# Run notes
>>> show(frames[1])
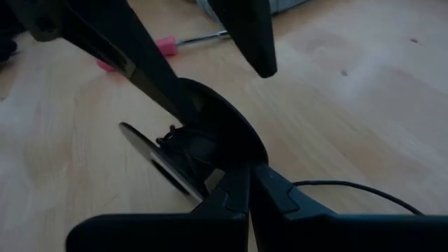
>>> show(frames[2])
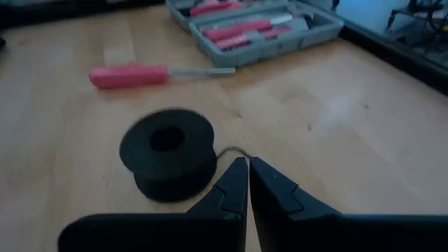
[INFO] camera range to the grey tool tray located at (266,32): 32.9 cm.
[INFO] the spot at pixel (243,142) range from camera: 20.4 cm.
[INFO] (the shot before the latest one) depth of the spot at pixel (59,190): 16.1 cm.
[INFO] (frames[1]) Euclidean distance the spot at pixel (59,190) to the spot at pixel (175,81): 13.3 cm.
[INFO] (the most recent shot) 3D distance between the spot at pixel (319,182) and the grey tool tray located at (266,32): 23.9 cm.
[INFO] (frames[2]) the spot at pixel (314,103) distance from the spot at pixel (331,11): 21.1 cm.
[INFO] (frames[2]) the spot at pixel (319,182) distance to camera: 17.3 cm.
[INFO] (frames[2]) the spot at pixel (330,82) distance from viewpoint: 26.5 cm.
